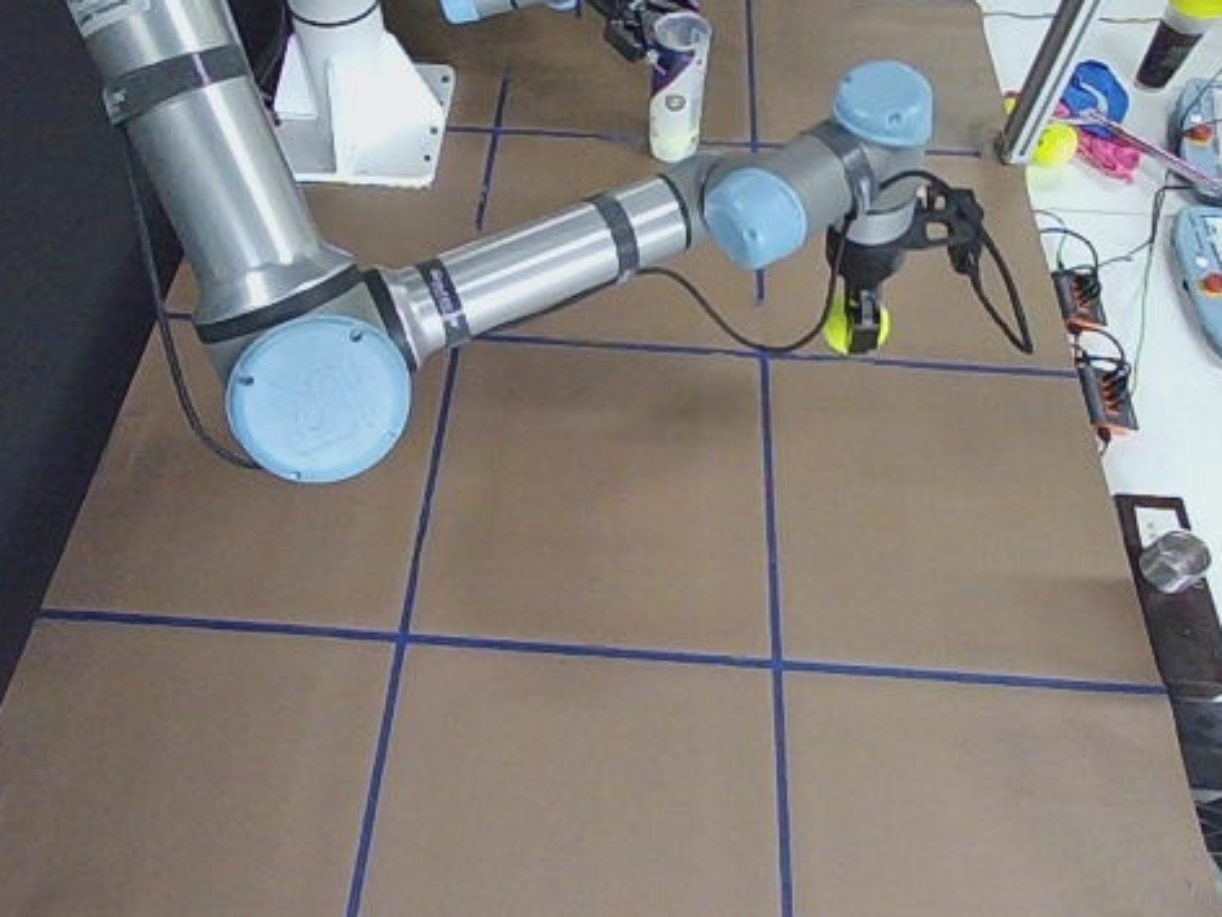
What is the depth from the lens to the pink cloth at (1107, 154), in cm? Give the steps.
Physical span ~ 10.9 cm
Edges: (1077, 138), (1137, 169)
Apparent span = sqrt((1137 - 1077)**2 + (169 - 138)**2) = 68 px
Focal length ~ 960 px
Depth = focal length * physical span / apparent span = 960 * 10.9 / 68 = 153.9 cm
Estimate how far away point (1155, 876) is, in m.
0.890
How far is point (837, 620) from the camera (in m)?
1.035
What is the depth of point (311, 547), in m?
1.081
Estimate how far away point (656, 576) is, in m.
1.062
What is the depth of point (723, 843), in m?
0.910
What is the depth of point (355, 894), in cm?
88.7
